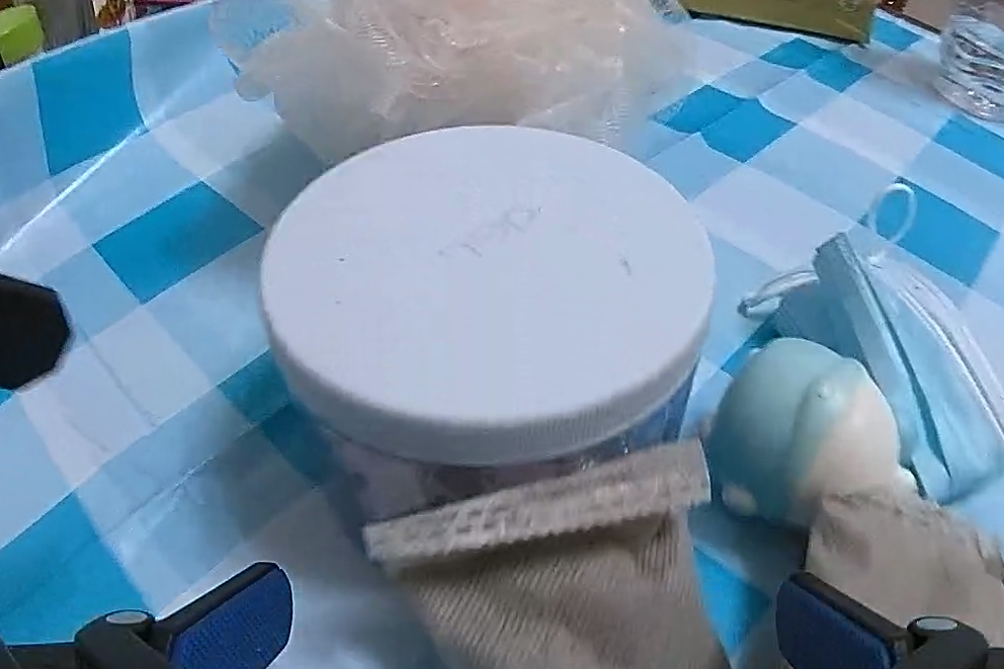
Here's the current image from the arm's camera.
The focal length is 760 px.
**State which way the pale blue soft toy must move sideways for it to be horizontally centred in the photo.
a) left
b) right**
a

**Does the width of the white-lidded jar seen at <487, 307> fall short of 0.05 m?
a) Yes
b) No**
b

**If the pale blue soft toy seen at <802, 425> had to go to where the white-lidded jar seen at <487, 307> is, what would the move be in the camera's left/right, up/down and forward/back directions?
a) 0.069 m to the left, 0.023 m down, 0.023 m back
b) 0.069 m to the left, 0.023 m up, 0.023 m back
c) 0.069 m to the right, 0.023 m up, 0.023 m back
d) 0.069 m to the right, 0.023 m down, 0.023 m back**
b

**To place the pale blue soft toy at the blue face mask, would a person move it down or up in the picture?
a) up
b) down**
a

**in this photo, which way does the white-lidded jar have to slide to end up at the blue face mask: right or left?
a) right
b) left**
a

